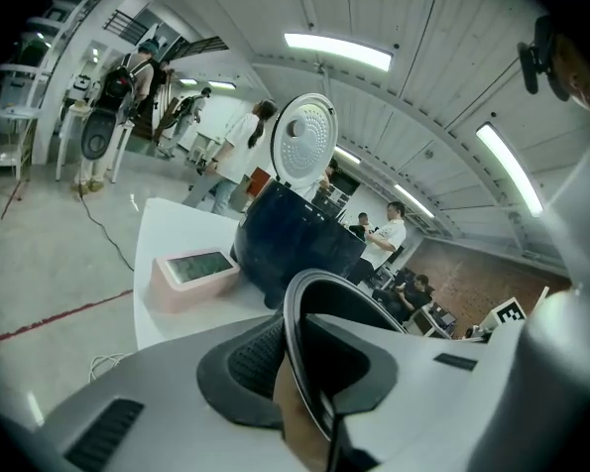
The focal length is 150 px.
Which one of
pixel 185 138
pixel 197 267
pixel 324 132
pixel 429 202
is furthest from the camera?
pixel 185 138

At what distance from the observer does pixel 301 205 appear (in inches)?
9.13

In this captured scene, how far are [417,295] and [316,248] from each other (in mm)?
2856

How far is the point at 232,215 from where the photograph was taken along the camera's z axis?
8.566 feet

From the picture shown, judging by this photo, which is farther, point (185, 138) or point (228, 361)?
point (185, 138)

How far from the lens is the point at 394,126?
1924 mm

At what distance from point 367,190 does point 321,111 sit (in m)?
4.909

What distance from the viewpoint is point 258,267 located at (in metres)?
0.257

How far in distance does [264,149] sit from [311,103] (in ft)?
11.138

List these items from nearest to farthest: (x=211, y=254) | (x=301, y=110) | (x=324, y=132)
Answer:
(x=211, y=254) < (x=301, y=110) < (x=324, y=132)

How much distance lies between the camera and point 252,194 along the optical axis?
10.683ft

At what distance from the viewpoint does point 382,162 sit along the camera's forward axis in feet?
10.545

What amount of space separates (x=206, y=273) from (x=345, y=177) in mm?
5201

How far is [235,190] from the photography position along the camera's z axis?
296.0cm

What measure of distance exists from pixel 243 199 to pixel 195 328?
3.039 m

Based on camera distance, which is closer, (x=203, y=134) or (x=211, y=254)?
(x=211, y=254)

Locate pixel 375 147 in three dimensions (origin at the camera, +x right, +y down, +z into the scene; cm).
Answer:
(180.4, -201.4, 288.0)

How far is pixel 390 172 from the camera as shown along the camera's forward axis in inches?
125.84

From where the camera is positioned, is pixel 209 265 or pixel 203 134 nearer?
pixel 209 265

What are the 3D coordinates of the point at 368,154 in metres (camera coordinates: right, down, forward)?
(1.821, -2.051, 3.274)

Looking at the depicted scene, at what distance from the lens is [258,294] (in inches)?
11.65

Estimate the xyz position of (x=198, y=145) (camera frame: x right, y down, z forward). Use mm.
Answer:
(-2425, -2326, 3095)

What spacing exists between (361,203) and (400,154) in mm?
2244
